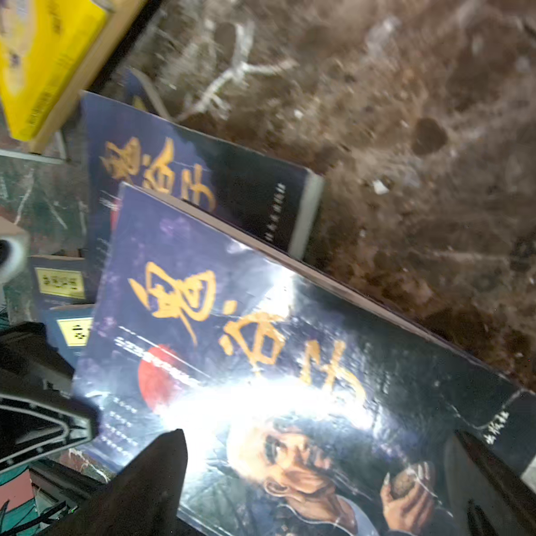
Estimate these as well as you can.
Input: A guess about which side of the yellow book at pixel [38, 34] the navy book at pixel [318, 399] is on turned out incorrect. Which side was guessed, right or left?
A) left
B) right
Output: A
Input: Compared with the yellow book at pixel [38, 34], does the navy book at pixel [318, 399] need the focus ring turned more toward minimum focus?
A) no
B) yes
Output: B
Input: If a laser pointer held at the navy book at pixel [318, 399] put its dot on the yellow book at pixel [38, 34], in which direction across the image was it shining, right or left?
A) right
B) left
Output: B
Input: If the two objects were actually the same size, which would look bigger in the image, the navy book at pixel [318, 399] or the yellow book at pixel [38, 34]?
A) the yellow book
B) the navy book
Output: B
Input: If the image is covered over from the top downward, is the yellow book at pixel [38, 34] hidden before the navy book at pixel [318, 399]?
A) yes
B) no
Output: A
